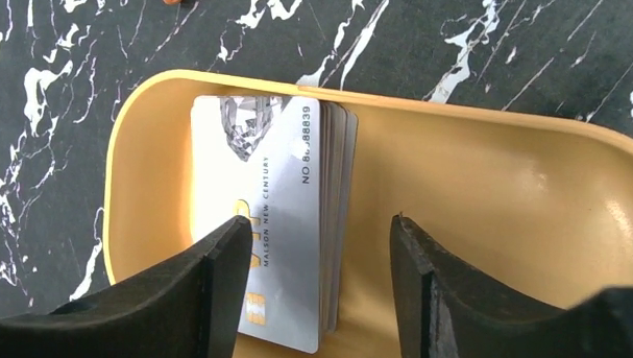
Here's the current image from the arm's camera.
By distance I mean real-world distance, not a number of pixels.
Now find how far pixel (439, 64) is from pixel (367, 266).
3.0 inches
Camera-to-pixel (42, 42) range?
10.5 inches
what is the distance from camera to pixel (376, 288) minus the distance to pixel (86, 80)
-3.4 inches
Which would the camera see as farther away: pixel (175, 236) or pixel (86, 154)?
pixel (86, 154)
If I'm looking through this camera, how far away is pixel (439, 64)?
5.9 inches
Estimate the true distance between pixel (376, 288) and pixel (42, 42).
9.4 inches
